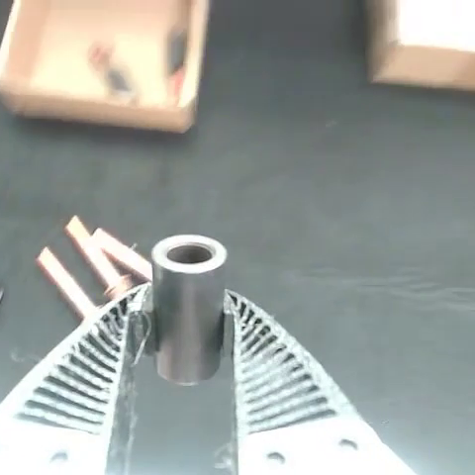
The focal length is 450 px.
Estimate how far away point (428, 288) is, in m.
0.345
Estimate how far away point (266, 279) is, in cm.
34.9
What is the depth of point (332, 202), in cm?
36.5
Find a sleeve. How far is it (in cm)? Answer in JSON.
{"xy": [190, 317], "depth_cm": 11.2}
